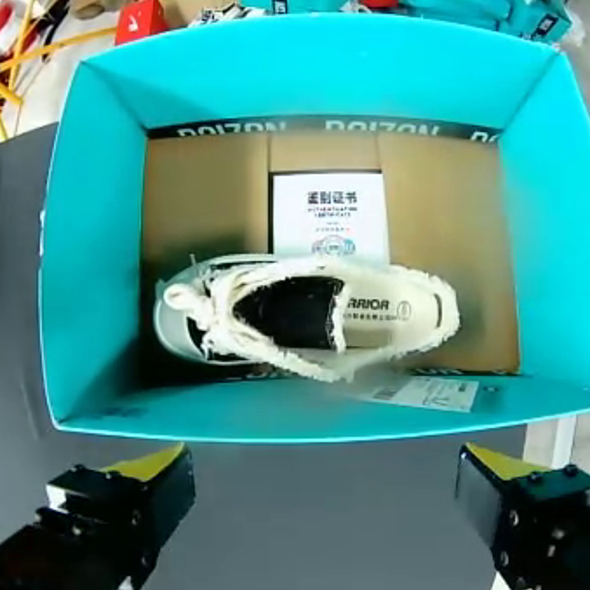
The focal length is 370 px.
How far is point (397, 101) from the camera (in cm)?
29.7
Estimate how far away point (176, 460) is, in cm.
9.6
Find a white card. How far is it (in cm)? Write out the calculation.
Location: (322, 213)
Endpoints: (272, 218), (387, 218)
Size in the image = 387 − 272 = 115 px
True size ≈ 11.2 cm
Depth = focal length × true size ÷ size in the image = 370 × 11.2 ÷ 115 = 36.0 cm
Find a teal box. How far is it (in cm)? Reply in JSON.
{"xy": [138, 91], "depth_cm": 25.1}
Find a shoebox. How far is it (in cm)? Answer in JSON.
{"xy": [169, 152], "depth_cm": 33.8}
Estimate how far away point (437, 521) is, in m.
0.353
